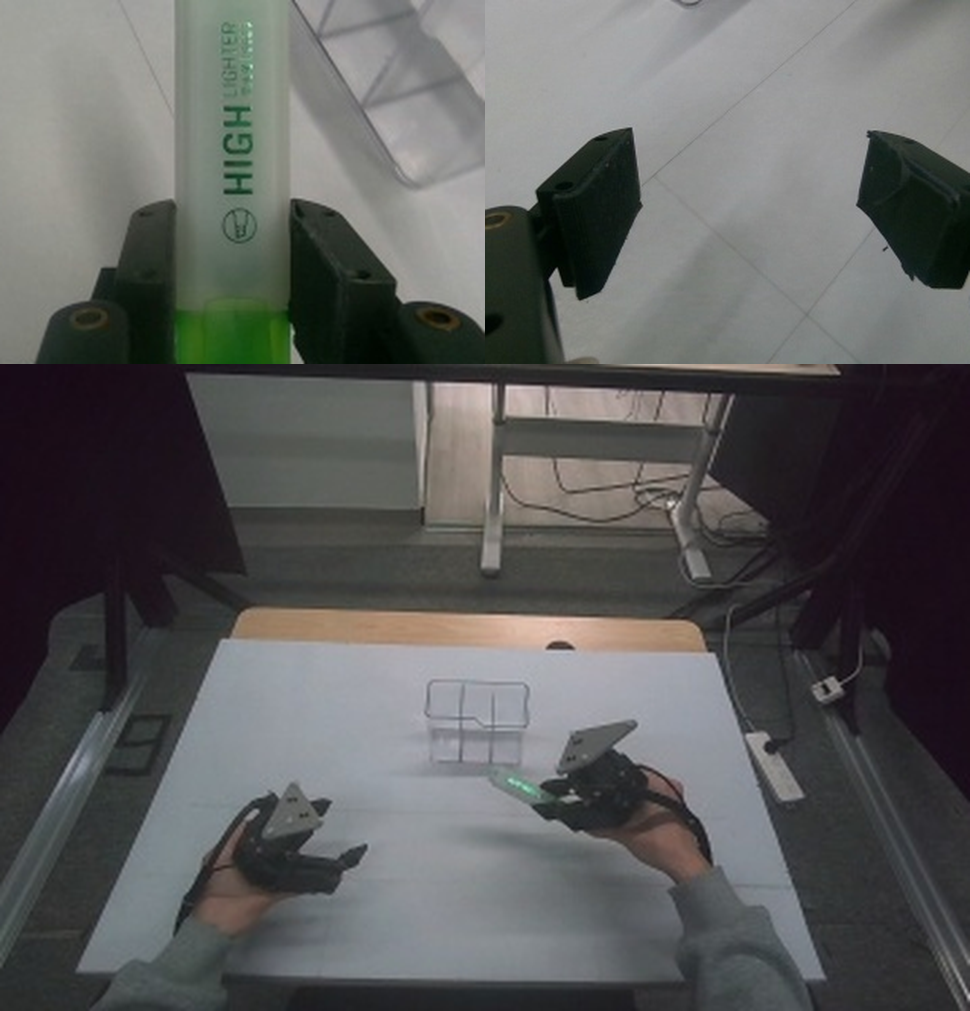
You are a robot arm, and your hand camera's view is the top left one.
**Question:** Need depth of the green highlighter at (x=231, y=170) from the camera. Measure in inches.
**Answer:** around 3.3 in

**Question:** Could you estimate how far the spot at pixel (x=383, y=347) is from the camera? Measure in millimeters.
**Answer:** around 73 mm

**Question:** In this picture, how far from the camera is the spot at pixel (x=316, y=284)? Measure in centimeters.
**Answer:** around 8.0 cm

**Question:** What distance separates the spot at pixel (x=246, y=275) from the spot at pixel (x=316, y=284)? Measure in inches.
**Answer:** around 0.5 in

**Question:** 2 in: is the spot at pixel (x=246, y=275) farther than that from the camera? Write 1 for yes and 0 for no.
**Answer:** 1

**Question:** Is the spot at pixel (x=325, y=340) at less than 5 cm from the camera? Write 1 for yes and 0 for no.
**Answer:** 0

